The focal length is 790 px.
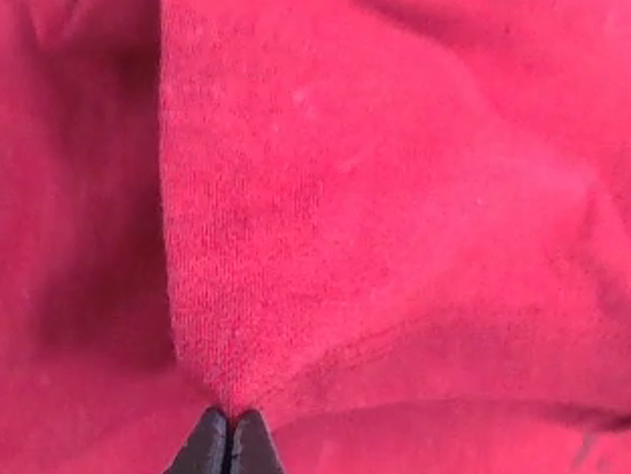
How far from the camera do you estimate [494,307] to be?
0.214 metres

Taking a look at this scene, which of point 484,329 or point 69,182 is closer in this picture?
point 69,182

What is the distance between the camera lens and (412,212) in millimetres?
186

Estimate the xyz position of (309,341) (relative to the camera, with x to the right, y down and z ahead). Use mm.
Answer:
(-1, 23, 169)

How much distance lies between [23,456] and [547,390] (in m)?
0.154

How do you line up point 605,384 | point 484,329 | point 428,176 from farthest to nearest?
1. point 605,384
2. point 484,329
3. point 428,176

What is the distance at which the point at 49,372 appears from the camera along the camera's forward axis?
19.6cm

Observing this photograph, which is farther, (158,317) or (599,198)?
(599,198)

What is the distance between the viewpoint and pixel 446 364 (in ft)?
0.720

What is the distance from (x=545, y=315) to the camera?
0.734 ft

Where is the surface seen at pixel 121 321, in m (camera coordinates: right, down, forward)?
(-0.050, 0.022, 0.202)

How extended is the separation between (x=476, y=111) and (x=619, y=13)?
2.45 inches

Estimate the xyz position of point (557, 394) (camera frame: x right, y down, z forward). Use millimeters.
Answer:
(75, 49, 246)

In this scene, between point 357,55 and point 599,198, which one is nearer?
point 357,55

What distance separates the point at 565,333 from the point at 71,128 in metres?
0.146

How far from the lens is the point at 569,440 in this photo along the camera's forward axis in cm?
28.7

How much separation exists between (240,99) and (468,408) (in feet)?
0.458

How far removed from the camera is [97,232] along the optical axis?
0.641ft

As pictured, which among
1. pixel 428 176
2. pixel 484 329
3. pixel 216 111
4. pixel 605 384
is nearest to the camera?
pixel 216 111

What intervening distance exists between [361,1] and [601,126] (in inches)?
3.12

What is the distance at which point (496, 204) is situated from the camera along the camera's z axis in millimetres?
201

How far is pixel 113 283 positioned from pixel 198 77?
0.060 metres

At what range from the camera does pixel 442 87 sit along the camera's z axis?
206mm
